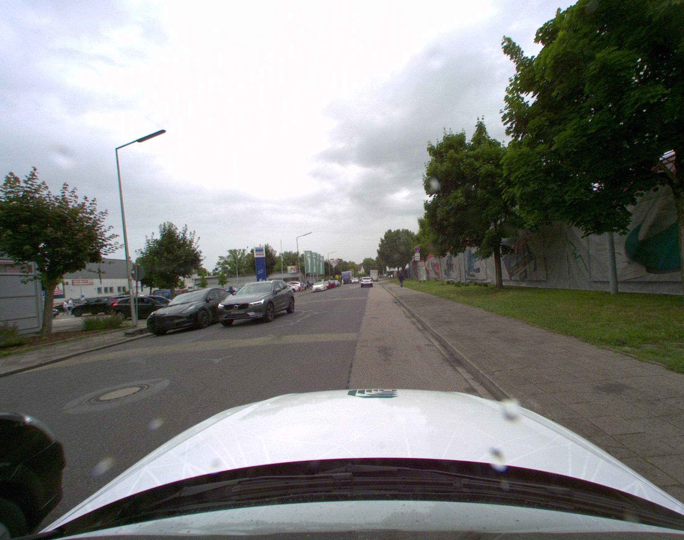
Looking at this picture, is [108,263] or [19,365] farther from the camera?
[108,263]

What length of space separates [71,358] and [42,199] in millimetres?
7019

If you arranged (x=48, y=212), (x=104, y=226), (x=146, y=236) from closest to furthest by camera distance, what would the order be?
(x=48, y=212)
(x=104, y=226)
(x=146, y=236)

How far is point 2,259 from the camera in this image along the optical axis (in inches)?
589

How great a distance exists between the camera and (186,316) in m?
11.6

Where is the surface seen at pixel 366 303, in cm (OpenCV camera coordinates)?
(156, 193, 1755)

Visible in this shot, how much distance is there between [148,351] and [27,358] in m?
4.61

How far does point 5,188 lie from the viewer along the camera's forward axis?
12.6 meters

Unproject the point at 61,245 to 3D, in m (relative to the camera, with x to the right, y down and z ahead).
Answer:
(-12.08, -1.03, 14.35)

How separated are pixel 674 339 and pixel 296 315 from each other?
37.7 feet

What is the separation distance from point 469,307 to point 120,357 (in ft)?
34.6

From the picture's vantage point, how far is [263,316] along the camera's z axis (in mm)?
11659

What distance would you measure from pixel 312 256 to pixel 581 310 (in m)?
48.3

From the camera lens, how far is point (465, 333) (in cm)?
655

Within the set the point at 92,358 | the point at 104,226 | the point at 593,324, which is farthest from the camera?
the point at 104,226

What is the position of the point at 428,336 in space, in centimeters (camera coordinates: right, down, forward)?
(217, 163, 725)

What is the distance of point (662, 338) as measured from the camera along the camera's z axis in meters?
4.45

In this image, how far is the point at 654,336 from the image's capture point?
14.8 ft

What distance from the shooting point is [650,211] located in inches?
341

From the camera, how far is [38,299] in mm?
16225

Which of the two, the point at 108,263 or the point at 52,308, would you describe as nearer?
the point at 52,308

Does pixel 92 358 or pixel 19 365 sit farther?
pixel 19 365

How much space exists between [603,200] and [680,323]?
3.26 m
